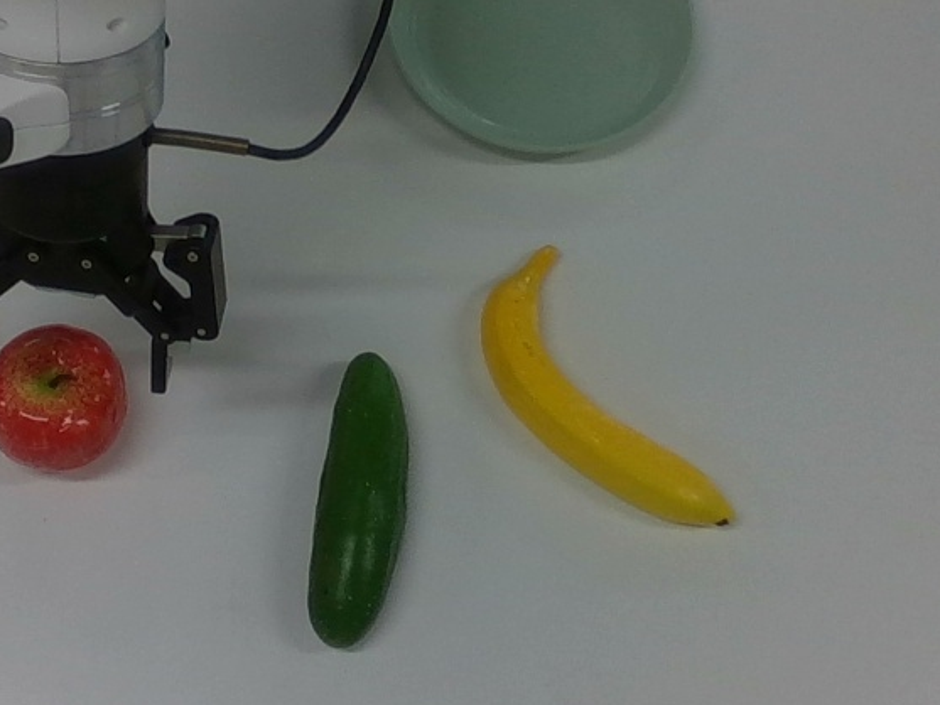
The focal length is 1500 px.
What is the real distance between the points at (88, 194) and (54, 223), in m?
0.021
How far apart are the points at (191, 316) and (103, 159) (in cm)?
10.9
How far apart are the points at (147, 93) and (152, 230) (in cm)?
9.2
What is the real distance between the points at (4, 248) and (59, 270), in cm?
2.8
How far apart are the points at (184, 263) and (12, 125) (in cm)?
12.7
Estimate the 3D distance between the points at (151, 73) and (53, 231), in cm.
8.7
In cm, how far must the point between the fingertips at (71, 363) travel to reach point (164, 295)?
6.8
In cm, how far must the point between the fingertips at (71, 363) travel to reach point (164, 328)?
7.0
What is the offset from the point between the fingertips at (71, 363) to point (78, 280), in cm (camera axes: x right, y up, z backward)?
1.2, 4.3, 5.5
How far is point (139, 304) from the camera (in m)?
0.712
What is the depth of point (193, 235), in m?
0.697
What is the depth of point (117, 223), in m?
0.671
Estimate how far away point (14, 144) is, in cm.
60.8
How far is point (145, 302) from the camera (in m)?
0.717
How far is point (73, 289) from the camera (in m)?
0.719
